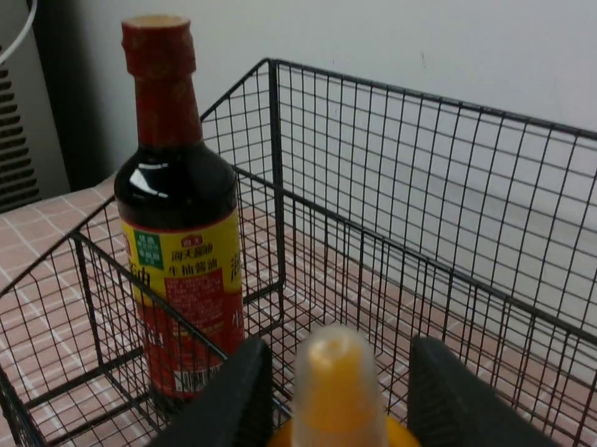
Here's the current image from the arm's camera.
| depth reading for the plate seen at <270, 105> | No plate visible |
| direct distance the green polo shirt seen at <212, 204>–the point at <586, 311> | Not in view |
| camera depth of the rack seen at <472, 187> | 48.1 cm |
